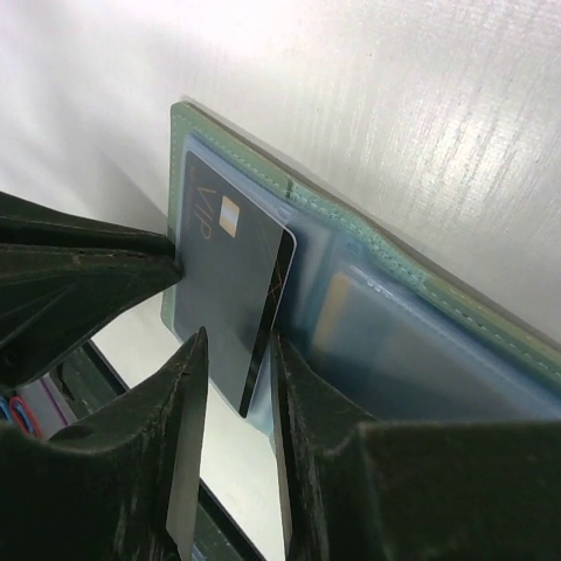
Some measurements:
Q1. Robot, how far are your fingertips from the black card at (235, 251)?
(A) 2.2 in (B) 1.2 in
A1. B

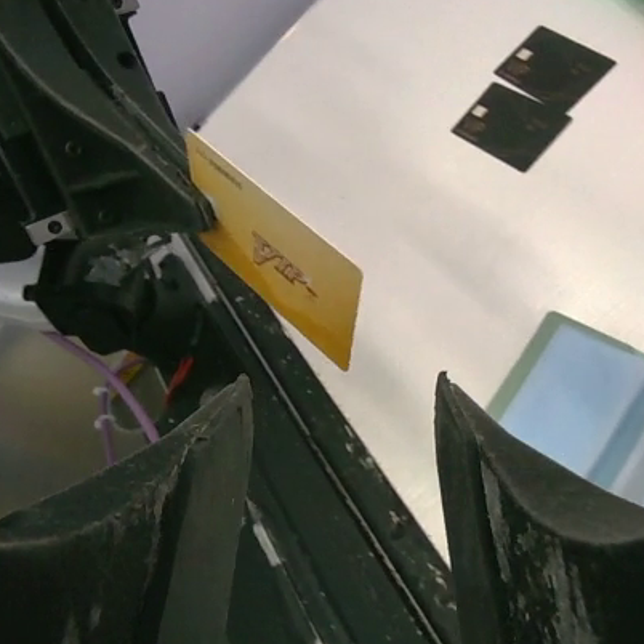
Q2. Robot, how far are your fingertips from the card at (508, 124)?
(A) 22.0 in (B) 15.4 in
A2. B

